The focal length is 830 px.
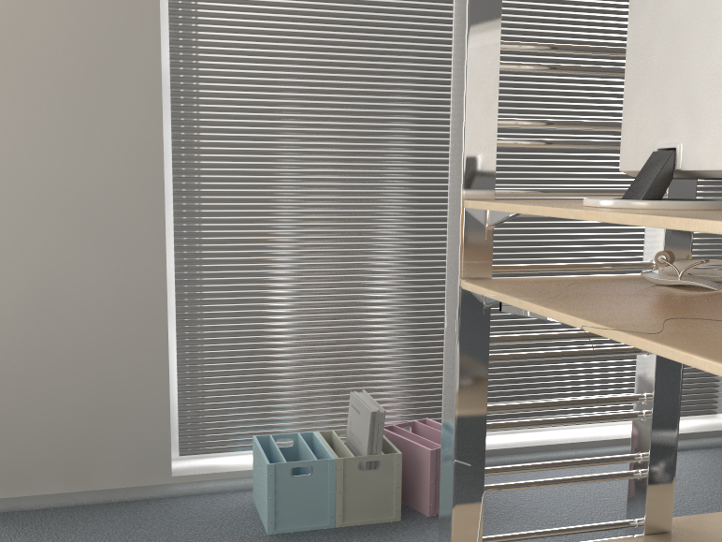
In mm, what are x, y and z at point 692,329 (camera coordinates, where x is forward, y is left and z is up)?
(1132, -450, -80)

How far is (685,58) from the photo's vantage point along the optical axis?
1267 mm

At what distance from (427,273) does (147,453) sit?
102 centimetres

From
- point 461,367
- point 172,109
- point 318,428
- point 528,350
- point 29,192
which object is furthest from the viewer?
point 528,350

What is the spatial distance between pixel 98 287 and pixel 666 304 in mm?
1546

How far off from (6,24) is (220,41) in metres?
0.57

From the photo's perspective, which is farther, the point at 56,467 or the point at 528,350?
the point at 528,350

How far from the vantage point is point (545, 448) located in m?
2.76

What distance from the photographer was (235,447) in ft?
8.30

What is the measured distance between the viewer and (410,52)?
2.54 m

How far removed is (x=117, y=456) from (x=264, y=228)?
2.58 feet

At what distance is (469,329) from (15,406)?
1340 millimetres

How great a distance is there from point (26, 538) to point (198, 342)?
2.33 ft

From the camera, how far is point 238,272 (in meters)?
2.47

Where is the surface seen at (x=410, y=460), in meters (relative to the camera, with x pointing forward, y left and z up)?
(2.33, -0.14, -0.54)

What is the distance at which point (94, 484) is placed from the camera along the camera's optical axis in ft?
7.72

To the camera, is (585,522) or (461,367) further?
(585,522)

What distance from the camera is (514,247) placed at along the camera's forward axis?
8.91 ft

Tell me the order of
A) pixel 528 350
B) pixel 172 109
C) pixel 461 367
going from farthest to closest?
pixel 528 350 > pixel 172 109 > pixel 461 367

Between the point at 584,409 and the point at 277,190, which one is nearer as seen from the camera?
the point at 277,190

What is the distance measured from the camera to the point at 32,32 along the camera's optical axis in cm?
218

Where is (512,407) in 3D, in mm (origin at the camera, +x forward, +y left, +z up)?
(1762, -322, -291)

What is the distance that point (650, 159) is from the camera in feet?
4.41
